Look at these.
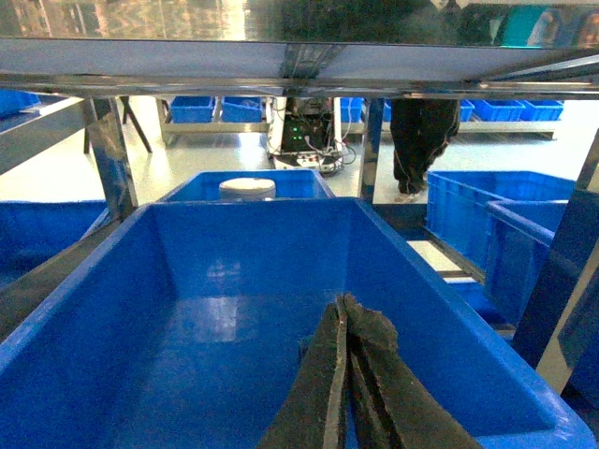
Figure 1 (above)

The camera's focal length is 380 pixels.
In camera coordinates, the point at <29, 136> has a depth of 64.1 centimetres.
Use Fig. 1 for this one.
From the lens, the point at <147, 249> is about 54.1 centimetres away.
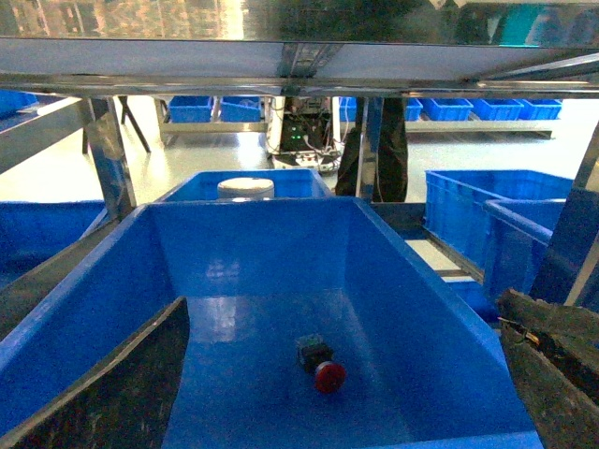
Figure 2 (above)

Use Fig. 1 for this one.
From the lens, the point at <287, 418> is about 6.4 centimetres away.
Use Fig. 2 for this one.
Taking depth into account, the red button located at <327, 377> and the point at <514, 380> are 35.5 centimetres apart.
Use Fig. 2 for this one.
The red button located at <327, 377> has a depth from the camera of 42.9 centimetres.
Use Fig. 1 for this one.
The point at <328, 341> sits 8.3 centimetres from the camera.
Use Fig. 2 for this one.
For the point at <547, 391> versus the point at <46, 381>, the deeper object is the point at <46, 381>.
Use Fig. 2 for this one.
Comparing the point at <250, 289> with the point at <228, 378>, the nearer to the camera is the point at <228, 378>.
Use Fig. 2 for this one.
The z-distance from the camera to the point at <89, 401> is 6.5 centimetres.
